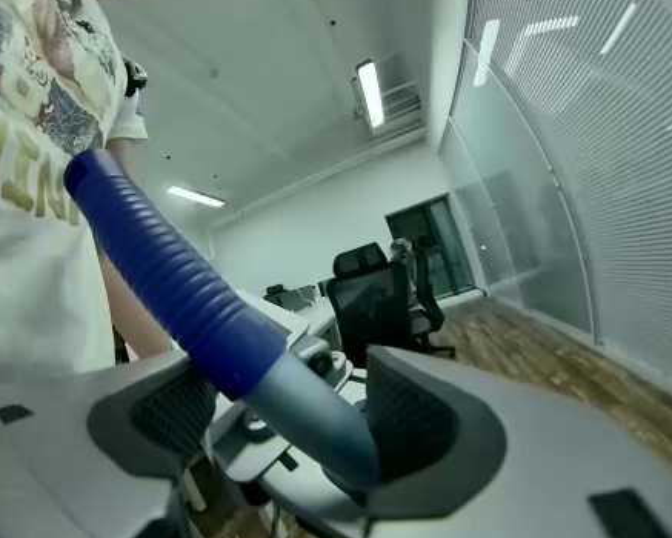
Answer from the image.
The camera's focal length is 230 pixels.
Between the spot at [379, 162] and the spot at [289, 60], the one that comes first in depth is the spot at [289, 60].
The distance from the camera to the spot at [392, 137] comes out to 366 cm.
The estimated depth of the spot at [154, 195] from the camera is 340 cm.
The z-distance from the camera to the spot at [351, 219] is 424 cm.
